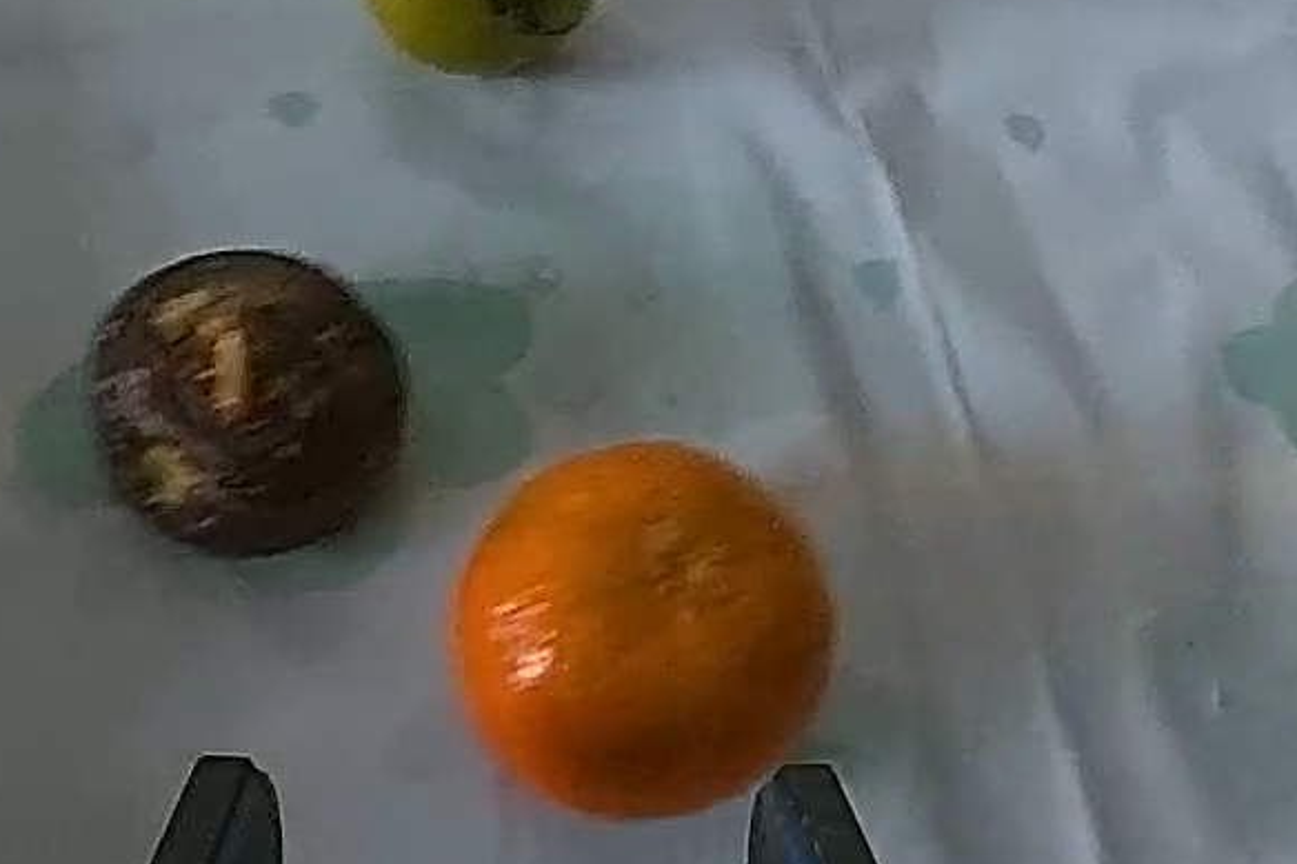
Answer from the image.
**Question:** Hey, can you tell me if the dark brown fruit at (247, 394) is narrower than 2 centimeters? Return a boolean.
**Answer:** False

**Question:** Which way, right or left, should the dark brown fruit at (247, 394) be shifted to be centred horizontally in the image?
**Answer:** Right.

